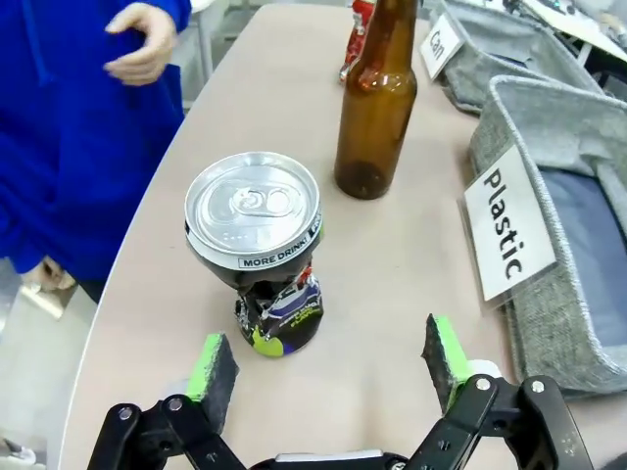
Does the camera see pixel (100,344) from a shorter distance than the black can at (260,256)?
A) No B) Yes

A

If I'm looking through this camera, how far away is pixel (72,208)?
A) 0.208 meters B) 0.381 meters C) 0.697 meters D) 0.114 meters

B

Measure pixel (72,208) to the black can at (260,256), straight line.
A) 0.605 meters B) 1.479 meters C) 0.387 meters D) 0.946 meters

C

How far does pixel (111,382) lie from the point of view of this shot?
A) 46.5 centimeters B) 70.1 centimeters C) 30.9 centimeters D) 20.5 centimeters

D

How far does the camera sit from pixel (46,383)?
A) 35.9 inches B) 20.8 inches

A

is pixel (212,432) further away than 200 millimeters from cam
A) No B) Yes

A

